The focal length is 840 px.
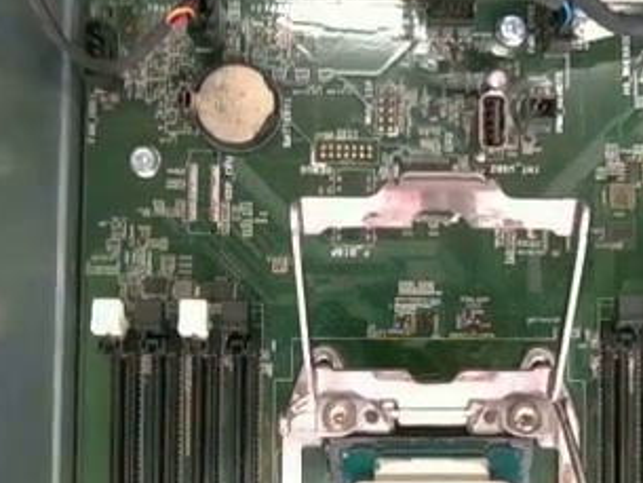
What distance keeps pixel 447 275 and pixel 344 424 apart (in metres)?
0.05

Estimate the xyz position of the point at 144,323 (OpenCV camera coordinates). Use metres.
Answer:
(-0.041, 0.019, 0.203)

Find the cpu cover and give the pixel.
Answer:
[441,199]

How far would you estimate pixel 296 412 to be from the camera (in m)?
0.21

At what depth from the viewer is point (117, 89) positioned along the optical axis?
226mm

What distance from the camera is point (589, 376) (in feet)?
0.68

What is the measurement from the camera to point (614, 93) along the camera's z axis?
214 mm

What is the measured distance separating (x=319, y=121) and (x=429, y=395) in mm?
76

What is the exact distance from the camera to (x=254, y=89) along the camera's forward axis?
216 millimetres

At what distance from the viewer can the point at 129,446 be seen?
21.6cm

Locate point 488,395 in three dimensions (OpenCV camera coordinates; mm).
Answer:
(42, 38, 205)

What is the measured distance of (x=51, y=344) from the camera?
21.4 cm

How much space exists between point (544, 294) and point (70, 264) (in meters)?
0.12

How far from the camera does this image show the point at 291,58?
22.2 cm
